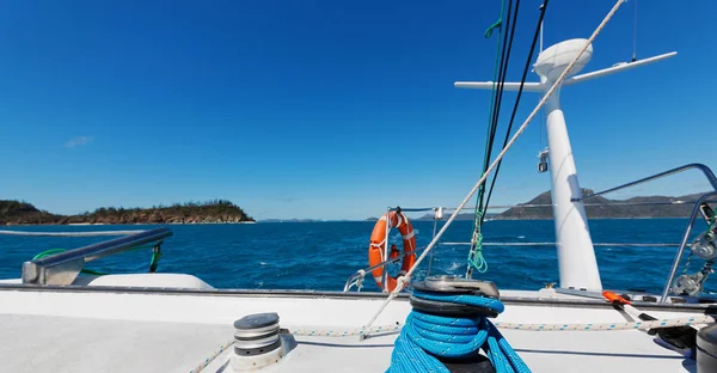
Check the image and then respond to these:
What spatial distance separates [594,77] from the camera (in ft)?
12.0

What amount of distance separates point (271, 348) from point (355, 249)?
15192 millimetres

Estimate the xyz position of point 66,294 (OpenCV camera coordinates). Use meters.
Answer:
(-2.27, 0.84, 2.36)

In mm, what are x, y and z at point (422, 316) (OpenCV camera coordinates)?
(219, 444, 1041)

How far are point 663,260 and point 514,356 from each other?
43.1 feet

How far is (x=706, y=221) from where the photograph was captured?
2.06 metres

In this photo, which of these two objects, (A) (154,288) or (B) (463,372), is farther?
(A) (154,288)

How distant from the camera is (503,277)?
306 inches

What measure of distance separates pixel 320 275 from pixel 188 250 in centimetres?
1222

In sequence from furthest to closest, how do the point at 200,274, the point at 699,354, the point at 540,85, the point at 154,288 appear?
the point at 200,274 > the point at 540,85 > the point at 154,288 > the point at 699,354

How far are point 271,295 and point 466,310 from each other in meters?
1.58

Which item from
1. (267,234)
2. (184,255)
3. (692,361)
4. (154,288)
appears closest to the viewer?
(692,361)

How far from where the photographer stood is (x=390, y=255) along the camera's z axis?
5.46 metres

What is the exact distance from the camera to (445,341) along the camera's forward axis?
982mm

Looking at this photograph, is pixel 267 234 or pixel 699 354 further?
pixel 267 234

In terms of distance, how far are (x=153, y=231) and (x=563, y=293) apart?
4.18m

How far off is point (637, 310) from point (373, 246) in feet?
9.46

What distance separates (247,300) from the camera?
85.5 inches

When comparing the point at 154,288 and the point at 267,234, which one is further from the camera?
the point at 267,234

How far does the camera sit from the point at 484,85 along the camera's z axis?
3.88 meters

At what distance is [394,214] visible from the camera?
15.3 feet

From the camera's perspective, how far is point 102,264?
9.36 metres

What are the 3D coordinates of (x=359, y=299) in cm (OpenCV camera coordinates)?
(0, 78, 210)
